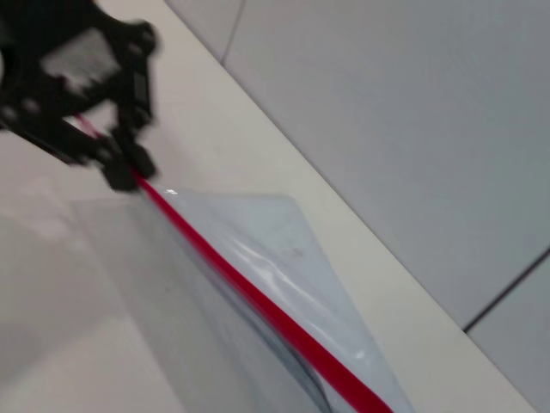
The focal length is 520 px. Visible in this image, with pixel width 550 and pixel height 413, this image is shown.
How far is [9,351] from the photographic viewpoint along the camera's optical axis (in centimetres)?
27.6

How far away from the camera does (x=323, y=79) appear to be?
18.86 inches

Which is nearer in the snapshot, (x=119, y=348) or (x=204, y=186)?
(x=119, y=348)

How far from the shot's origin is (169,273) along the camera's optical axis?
352 mm

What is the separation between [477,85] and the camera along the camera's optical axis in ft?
1.235

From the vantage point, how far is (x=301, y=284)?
39.1cm

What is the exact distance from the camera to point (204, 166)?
17.59 inches

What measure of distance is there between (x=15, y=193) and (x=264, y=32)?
0.289m

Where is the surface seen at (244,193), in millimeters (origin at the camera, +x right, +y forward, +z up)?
(-31, 442, 12)

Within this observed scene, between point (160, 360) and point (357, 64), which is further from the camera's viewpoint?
point (357, 64)

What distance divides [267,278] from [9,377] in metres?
0.176

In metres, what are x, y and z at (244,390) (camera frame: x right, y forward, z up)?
(-0.022, 0.310, -0.108)

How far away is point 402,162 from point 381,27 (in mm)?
109

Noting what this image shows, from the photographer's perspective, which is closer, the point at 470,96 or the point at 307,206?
the point at 470,96

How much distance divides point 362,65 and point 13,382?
34.2 centimetres

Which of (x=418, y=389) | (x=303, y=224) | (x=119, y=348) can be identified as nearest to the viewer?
(x=119, y=348)

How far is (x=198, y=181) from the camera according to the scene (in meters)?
0.429

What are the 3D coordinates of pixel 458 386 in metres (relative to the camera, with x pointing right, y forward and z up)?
(0.128, 0.378, -0.129)

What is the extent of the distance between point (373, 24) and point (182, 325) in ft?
0.913

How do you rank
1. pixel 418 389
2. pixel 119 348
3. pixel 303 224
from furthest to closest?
pixel 303 224 > pixel 418 389 > pixel 119 348

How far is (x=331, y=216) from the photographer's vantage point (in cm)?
46.5

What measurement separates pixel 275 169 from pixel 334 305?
0.151 metres

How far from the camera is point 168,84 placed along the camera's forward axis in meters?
0.518
